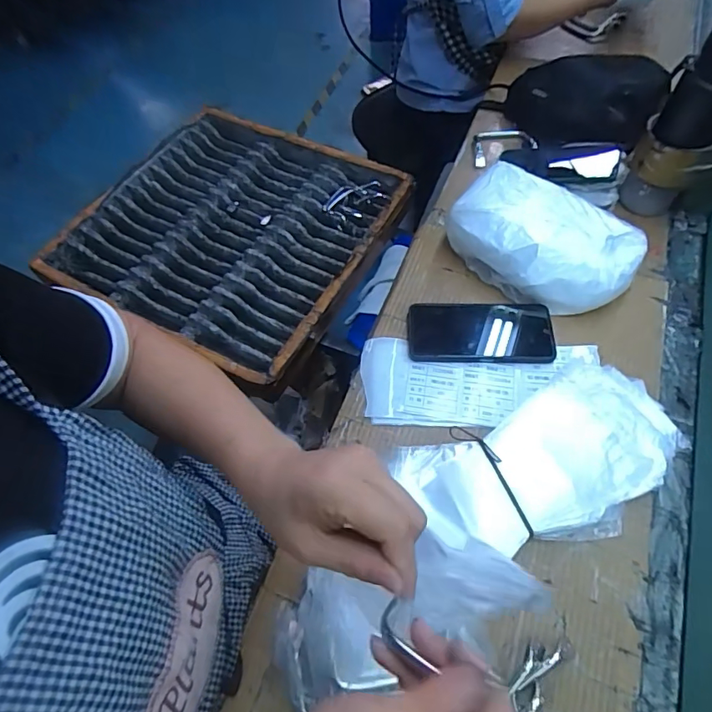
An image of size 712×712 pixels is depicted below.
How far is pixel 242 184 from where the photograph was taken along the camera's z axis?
1.024m

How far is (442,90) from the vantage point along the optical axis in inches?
38.68

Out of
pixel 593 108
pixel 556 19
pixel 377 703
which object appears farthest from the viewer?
pixel 556 19

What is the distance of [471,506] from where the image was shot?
45.6 cm

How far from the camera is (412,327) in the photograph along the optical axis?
587 millimetres

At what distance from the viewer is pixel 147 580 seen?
10.96 inches

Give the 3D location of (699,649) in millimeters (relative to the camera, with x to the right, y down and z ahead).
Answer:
(376, 321, 535)

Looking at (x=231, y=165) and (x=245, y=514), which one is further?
(x=231, y=165)

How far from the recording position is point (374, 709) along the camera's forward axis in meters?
0.239

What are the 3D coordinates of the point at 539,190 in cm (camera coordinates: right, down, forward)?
(22.3, -20.1, 59.5)

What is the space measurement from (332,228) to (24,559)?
0.830 metres

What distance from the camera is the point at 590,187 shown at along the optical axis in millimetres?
673

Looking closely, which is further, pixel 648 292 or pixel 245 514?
pixel 648 292

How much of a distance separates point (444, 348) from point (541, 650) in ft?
0.991

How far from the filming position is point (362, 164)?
3.393ft

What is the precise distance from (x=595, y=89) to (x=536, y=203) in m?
0.275

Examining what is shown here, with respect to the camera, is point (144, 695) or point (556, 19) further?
point (556, 19)

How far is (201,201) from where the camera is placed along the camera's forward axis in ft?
3.244

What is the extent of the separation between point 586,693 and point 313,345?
0.622 metres

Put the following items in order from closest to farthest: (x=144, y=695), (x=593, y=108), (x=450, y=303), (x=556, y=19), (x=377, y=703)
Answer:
(x=377, y=703), (x=144, y=695), (x=450, y=303), (x=593, y=108), (x=556, y=19)

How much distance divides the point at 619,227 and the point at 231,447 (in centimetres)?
50.1

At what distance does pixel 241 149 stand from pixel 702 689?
1.185m

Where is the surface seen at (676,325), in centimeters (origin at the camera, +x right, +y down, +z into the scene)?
(38.0, -3.6, 57.9)
